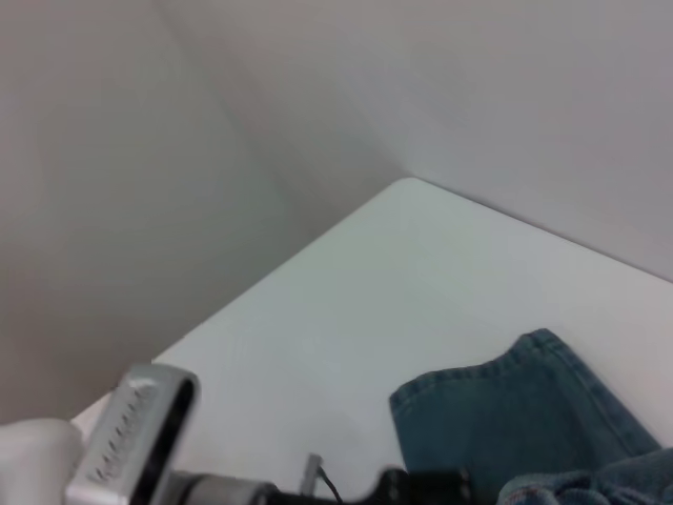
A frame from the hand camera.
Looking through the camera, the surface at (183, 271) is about 1.52m away.
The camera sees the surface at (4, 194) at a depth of 1.20m.
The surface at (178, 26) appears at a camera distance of 1.31m.
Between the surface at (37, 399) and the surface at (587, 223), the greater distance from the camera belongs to the surface at (37, 399).
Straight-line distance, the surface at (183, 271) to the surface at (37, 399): 0.41m.
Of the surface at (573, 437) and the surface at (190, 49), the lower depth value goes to the surface at (573, 437).
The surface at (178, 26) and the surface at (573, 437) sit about 1.14m from each other.
